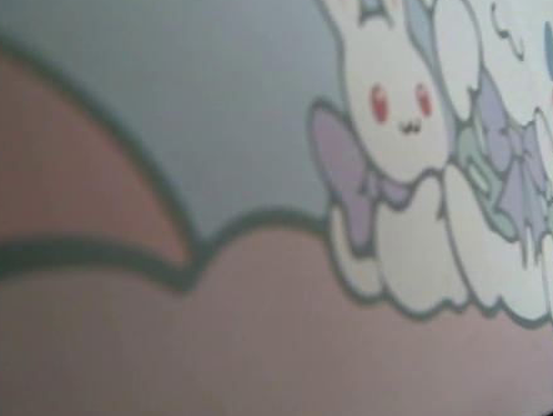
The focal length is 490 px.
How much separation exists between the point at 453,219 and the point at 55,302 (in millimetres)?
51

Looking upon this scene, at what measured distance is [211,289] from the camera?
4.3 cm

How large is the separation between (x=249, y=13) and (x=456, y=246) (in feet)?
0.13

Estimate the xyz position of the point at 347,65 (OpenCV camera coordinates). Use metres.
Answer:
(0.008, -0.016, 0.057)

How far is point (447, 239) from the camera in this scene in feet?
0.21

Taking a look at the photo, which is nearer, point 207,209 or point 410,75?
point 207,209

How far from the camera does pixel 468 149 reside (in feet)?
0.24

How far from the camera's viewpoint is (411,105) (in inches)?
2.51

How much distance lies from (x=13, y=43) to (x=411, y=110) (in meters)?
0.05

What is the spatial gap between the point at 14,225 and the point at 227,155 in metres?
0.02

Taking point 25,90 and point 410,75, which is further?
point 410,75

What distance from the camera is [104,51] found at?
41 mm

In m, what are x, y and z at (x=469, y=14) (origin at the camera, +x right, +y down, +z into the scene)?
(0.029, -0.029, 0.076)

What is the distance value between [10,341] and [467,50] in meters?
0.07

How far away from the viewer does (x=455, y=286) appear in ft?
0.21

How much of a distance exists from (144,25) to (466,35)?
0.169 ft

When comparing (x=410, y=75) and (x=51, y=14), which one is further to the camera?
(x=410, y=75)

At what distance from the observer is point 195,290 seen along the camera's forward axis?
4.2 centimetres

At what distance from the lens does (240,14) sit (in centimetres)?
4.9

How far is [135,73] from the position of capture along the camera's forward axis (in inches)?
1.65

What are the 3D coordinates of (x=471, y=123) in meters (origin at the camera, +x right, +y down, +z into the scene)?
(0.028, -0.012, 0.074)
